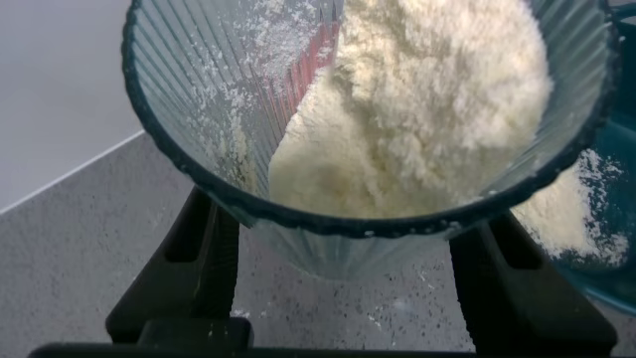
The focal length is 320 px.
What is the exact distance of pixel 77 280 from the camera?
35.7 cm

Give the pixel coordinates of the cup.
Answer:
(199, 89)

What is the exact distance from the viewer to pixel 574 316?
0.228 ft

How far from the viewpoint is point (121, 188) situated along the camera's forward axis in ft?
1.295

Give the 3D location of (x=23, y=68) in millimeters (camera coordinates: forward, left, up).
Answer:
(309, 280, 107)

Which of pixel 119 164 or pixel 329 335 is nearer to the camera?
pixel 329 335

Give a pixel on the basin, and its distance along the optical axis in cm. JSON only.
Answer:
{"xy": [623, 259], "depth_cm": 23.6}

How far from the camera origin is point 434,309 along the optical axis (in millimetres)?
261

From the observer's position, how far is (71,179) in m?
0.422

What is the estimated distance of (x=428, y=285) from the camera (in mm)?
269

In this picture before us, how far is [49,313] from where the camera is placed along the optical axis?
0.349 m

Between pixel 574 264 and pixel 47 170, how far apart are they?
0.570 m

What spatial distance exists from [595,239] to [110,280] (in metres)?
0.456

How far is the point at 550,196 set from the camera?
0.267m

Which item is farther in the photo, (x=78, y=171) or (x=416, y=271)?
(x=78, y=171)

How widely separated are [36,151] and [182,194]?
189mm

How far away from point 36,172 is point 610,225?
60.6cm

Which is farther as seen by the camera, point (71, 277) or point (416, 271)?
point (71, 277)

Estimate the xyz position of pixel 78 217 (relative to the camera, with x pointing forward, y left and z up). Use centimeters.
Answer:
(39.3, 28.9, -4.9)
